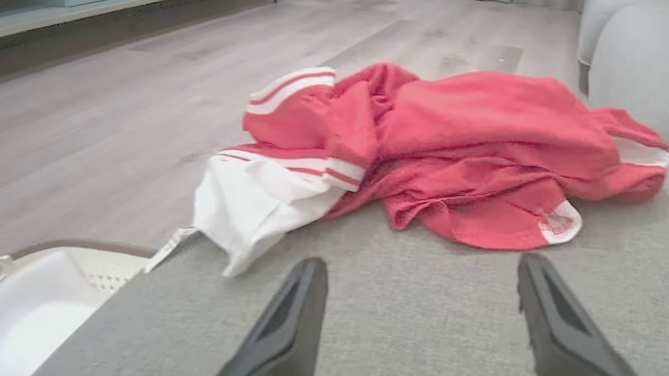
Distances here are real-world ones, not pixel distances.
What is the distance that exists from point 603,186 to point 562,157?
36 mm

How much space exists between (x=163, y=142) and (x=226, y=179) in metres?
1.111

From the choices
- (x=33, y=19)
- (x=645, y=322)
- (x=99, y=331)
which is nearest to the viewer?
(x=645, y=322)

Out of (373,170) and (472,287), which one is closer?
(472,287)

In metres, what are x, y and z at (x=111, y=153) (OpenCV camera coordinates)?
(-0.537, -0.082, 1.311)

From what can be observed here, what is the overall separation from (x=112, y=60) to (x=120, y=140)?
76.8 centimetres

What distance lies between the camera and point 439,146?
329mm

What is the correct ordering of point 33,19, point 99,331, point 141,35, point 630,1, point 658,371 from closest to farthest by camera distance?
point 658,371 < point 99,331 < point 630,1 < point 33,19 < point 141,35

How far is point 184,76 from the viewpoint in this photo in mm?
1831

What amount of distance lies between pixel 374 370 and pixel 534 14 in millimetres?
3419

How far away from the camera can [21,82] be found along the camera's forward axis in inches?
69.95

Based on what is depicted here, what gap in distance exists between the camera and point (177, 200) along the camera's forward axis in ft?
3.627

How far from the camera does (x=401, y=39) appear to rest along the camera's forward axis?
2404 mm

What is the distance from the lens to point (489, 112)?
0.324 metres

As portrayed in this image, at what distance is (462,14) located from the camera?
119.44 inches

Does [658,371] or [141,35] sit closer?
[658,371]

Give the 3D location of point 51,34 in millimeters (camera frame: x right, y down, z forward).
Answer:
(-1176, -642, 2316)

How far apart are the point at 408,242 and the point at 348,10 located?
2.899 m

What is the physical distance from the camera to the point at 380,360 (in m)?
0.231

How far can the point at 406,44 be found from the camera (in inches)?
90.64

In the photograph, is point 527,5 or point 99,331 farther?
point 527,5

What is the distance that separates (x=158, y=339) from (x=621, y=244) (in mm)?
274

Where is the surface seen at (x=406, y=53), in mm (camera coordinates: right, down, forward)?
(318, -584, 2171)
